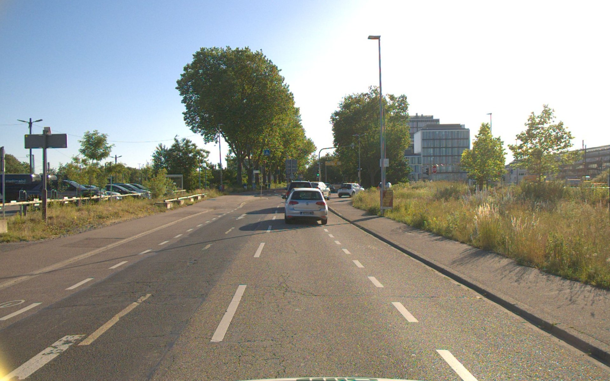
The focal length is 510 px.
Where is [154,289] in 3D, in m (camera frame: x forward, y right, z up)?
(8.16, -2.48, -1.55)

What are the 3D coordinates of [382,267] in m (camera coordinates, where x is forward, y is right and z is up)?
(10.22, 1.44, -1.51)

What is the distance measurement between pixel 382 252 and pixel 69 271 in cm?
713

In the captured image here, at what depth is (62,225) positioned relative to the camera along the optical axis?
19434 mm

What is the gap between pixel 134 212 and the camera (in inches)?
1094

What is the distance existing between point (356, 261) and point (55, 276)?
6.17 metres

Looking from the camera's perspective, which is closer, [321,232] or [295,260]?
[295,260]

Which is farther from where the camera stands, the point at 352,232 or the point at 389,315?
the point at 352,232

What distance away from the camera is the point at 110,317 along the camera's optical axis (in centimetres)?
638

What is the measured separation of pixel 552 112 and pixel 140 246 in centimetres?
2400

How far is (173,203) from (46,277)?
91.9 ft

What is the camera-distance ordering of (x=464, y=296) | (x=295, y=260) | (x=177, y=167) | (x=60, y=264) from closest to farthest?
(x=464, y=296), (x=295, y=260), (x=60, y=264), (x=177, y=167)

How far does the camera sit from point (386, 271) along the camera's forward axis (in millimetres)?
9805

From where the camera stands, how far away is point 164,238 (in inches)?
667

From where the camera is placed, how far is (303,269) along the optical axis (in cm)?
978

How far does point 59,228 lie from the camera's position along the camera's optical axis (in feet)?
61.7

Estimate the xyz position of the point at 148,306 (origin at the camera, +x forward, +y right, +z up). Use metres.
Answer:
(6.87, -2.16, -1.52)

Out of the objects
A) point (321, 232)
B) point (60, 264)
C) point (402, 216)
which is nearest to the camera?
point (60, 264)

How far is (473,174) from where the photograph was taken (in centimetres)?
3943

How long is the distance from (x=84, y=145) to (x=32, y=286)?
840 inches

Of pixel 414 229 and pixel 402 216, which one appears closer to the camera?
pixel 414 229

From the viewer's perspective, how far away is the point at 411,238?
50.7ft

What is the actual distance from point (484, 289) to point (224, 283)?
413 cm
